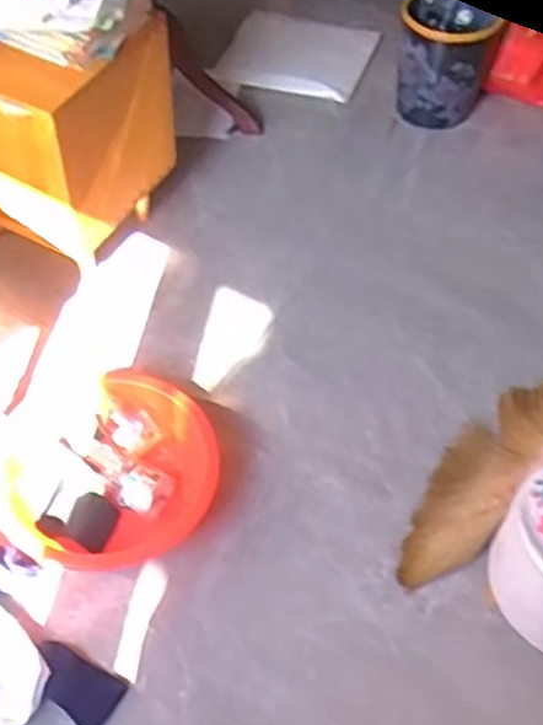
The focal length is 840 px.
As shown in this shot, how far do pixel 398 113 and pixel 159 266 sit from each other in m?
0.744

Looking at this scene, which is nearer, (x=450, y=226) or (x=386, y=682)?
(x=386, y=682)

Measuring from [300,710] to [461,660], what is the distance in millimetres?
263

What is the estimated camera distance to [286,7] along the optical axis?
239.3cm

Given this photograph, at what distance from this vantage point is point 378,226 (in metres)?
1.928

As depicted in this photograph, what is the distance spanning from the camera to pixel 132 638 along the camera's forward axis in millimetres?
1284

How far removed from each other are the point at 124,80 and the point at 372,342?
674 millimetres

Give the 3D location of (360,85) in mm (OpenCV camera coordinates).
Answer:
(213, -677, 2148)

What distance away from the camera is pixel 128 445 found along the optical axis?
56.02 inches

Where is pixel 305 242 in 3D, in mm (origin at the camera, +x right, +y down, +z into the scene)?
(70, -256, 1849)

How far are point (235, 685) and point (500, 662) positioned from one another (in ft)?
1.344

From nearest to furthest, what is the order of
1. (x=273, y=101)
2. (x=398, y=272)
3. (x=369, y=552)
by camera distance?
(x=369, y=552) < (x=398, y=272) < (x=273, y=101)

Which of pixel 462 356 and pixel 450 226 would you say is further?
pixel 450 226

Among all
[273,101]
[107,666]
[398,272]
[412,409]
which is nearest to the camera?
[107,666]

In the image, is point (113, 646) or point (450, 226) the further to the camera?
point (450, 226)

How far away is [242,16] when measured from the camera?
7.692 ft

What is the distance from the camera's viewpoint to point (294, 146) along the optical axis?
2035 millimetres

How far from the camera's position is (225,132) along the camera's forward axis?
203.4cm

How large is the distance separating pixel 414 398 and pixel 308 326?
26.2 cm

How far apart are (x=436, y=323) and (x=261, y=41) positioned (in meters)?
0.988

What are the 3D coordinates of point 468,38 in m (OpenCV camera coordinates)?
(0.429, -0.711, 1.964)

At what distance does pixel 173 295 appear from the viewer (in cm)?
173.3

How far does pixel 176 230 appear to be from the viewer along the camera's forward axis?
184.4cm
